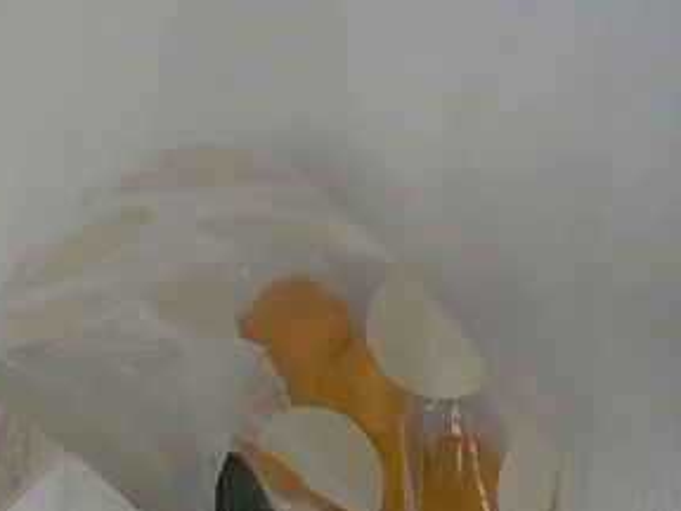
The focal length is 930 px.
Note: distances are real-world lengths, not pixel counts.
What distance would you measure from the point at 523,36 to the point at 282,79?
0.085 meters

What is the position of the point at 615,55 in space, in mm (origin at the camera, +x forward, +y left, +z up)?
(327, -90, 65)

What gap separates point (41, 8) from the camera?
37.3 centimetres

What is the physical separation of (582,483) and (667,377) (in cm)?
4.3

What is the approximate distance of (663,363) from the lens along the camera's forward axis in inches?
11.87

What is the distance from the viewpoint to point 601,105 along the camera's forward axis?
324 mm

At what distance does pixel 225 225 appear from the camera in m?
0.340

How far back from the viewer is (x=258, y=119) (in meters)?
0.344

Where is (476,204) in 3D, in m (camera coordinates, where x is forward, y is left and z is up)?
(0.323, -0.045, 0.016)

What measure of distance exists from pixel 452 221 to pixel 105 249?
12.8 centimetres

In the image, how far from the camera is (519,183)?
1.058 ft

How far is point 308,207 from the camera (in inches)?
13.06

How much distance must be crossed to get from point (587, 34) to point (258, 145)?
118mm

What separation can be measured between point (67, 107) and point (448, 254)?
159 mm

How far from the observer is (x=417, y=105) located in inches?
13.19

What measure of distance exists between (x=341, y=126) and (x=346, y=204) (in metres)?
0.029

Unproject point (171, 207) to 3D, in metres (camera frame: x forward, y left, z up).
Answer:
(0.342, 0.063, 0.018)

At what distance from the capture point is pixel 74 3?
1.214ft
